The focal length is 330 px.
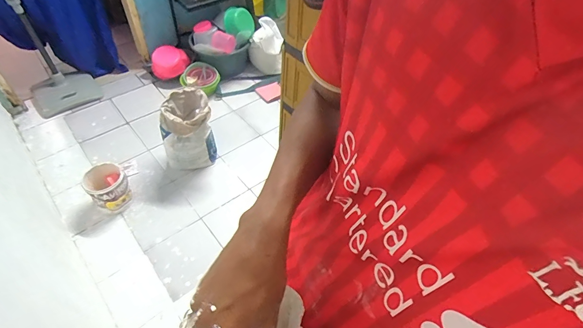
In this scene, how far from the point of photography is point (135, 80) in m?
2.15

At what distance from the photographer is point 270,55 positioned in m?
2.28

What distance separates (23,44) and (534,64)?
2.42 meters

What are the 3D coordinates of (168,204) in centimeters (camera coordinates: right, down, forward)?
(-61.2, 20.2, 165.9)

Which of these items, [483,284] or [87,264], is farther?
[87,264]

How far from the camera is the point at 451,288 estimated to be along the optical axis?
208mm

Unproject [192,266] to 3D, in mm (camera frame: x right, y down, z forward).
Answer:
(-432, 446, 1459)

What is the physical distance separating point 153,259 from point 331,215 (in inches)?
53.09

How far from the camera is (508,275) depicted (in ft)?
0.57

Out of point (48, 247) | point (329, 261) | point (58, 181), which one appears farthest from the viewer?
point (58, 181)

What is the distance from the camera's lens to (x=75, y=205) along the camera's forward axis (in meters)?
1.63

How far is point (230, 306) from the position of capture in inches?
10.84

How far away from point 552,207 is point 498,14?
9.3 centimetres

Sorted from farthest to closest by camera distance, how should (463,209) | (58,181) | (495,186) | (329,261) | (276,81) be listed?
(276,81) > (58,181) > (329,261) > (463,209) > (495,186)

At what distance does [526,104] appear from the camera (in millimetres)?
149

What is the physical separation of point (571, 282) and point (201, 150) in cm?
167.9

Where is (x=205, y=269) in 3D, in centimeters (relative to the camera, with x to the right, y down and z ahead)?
(-37.7, 46.0, 146.1)

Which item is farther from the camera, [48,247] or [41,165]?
[41,165]

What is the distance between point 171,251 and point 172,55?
1226 millimetres

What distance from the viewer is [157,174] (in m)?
1.77

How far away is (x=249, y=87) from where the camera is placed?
2.18 meters

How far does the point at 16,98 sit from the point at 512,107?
2.33m

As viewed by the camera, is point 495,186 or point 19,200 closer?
point 495,186
